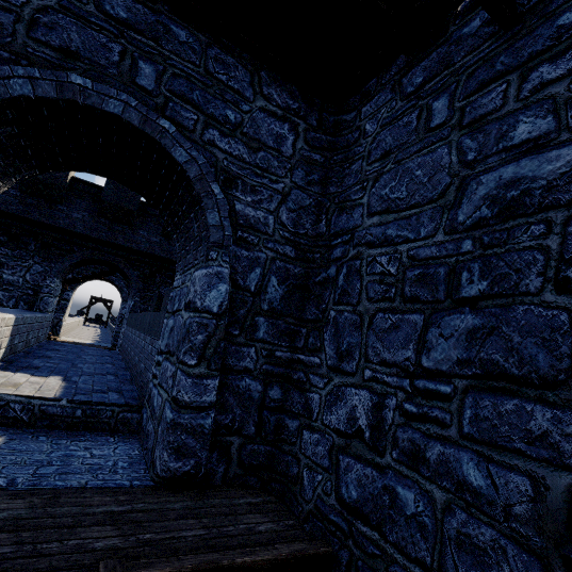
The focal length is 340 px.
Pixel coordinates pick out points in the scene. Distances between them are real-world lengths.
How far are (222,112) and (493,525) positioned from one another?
5241mm

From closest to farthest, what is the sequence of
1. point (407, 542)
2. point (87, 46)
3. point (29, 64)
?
point (407, 542), point (29, 64), point (87, 46)

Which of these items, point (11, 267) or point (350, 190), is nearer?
point (350, 190)

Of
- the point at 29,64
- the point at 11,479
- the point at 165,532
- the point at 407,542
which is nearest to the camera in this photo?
the point at 407,542

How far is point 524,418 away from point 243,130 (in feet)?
15.1

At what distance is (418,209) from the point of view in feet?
11.9

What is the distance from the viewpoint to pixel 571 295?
2.21 meters

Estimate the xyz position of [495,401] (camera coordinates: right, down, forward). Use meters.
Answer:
(1.53, 0.84, 2.42)

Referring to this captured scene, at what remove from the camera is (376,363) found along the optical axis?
140 inches

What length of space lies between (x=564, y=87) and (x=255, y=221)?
3437mm

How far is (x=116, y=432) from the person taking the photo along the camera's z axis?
5.54 meters

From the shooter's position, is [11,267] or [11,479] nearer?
[11,479]

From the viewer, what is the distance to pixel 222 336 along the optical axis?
427 cm

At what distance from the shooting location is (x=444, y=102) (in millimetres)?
3731

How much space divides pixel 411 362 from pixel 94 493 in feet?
11.7

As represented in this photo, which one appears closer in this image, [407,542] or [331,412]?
[407,542]

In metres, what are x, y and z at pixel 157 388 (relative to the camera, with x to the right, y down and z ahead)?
(-1.95, 1.56, 5.11)

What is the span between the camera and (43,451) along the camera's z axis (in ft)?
14.3

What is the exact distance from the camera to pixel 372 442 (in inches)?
130

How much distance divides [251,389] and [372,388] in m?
1.83

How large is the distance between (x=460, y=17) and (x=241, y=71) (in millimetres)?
2758

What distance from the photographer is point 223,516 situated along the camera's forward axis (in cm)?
351

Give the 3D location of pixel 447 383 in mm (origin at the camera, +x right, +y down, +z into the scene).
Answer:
(1353, 823, 2781)
